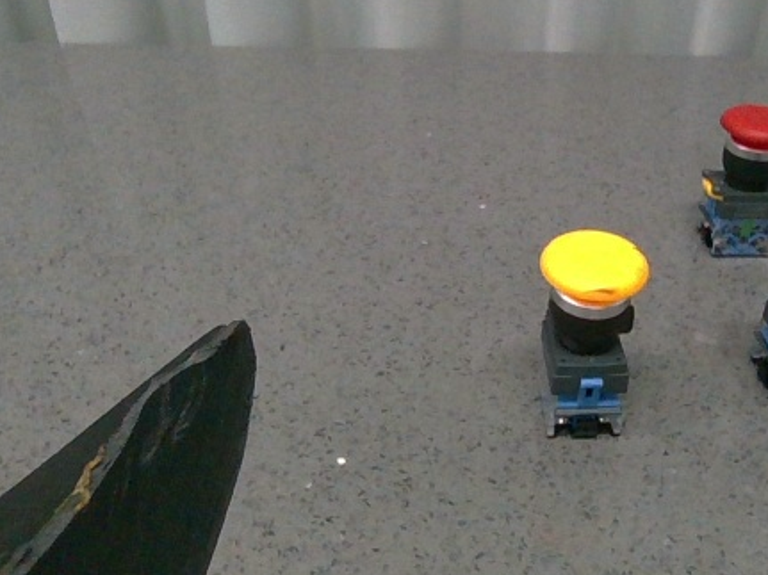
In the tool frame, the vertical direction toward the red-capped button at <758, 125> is down.
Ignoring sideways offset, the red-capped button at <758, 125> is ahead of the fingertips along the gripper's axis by 0.242 meters.
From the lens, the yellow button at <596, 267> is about 0.252 meters away.
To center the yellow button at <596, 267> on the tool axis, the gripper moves 0.035 meters right and 0.083 meters down.
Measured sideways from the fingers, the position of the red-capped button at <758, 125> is 0.134 meters right.
